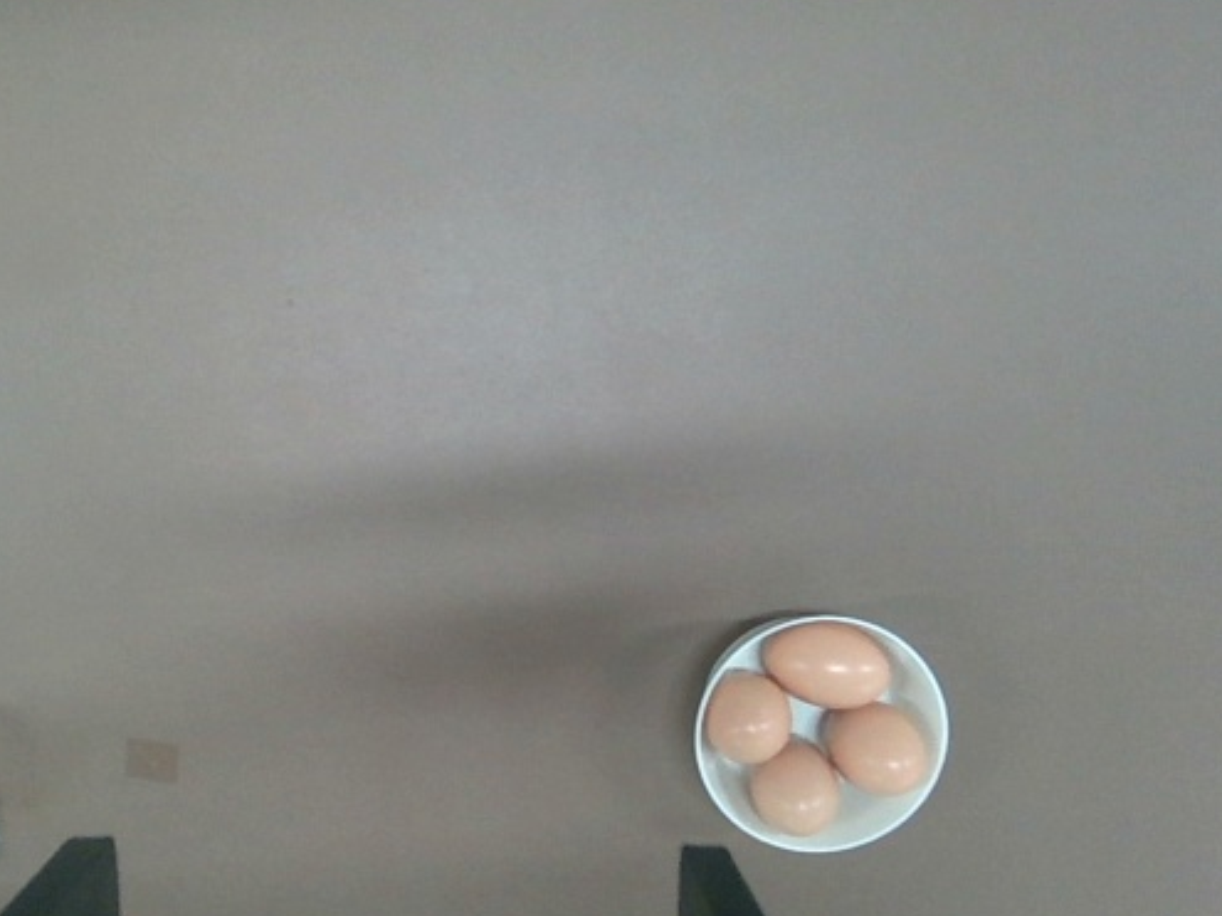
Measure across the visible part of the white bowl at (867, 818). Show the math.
Actual span ≈ 12.0 cm
Edge pixels: (694, 734), (946, 734)
Span in pixels = 946 - 694 = 252 px
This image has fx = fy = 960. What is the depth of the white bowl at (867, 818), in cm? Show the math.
Depth = focal length × actual span / span in pixels = 960 × 12.0 / 252 = 45.7 cm
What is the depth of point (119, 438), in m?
0.506
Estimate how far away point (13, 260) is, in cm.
49.6
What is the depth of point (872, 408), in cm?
48.0
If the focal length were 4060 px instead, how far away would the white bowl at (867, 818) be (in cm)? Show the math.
Depth = focal length × actual span / span in pixels = 4060 × 12.0 / 252 = 193.3 cm
